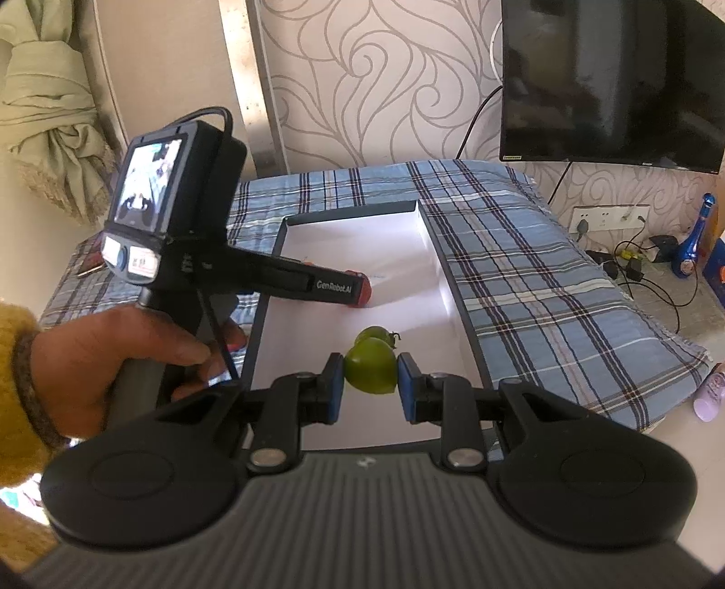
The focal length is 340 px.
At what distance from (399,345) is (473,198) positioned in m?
0.290

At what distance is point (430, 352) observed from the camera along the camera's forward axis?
27.4 centimetres

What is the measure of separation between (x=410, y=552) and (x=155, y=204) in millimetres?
159

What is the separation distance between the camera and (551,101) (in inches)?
20.89

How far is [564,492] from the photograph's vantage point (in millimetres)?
41

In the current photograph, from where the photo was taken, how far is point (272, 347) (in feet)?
0.942

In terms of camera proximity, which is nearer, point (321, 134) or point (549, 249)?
point (549, 249)

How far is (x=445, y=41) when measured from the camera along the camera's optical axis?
529 millimetres

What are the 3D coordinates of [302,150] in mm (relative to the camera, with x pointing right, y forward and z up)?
(-139, 672, 276)

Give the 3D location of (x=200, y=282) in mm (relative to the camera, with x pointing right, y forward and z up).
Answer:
(-78, 143, -1)

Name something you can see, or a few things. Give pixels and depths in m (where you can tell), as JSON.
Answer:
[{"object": "round green fruit", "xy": [369, 369], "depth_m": 0.130}, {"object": "dry stem", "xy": [393, 338]}]

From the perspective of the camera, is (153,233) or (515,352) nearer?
(153,233)

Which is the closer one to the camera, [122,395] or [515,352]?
[122,395]

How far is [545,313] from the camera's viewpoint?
290 millimetres

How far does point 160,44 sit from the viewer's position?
0.431 metres

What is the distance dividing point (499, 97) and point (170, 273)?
716 mm

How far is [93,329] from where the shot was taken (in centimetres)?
12.1

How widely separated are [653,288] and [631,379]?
85.3cm
